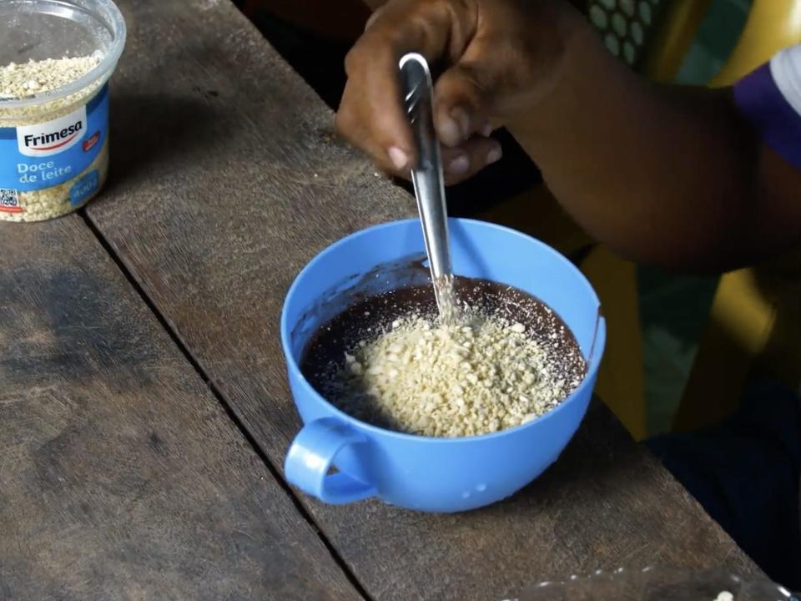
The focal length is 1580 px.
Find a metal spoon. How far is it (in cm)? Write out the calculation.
Position in the image: (429, 175)
Edge pixels: (411, 53), (444, 315)
Size in pixels = √((444 − 411)² + (315 − 53)²) = 264 px
Actual size ≈ 11.8 cm
Depth = focal length × actual size / size in pixels = 1580 × 11.8 / 264 = 70.6 cm
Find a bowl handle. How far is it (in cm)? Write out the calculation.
Position in the image: (319, 461)
Edge pixels: (306, 424), (345, 502)
Size in pixels = √((345 − 306)² + (502 − 424)²) = 87 px
Actual size ≈ 3.3 cm
Depth = focal length × actual size / size in pixels = 1580 × 3.3 / 87 = 59.9 cm
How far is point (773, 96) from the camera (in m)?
0.865
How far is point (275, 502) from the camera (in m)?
0.660
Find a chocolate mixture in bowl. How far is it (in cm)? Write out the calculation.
Position in the image: (446, 360)
Edge pixels: (301, 362), (581, 357)
Size in pixels = √((581 − 301)² + (362 − 357)²) = 280 px
Actual size ≈ 12.0 cm
Depth = focal length × actual size / size in pixels = 1580 × 12.0 / 280 = 67.7 cm
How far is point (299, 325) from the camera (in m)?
0.670
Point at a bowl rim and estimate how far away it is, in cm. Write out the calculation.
Position in the image: (440, 440)
Edge pixels: (280, 325), (603, 350)
Size in pixels = √((603 − 280)² + (350 − 325)²) = 324 px
Actual size ≈ 13.2 cm
Depth = focal length × actual size / size in pixels = 1580 × 13.2 / 324 = 64.4 cm
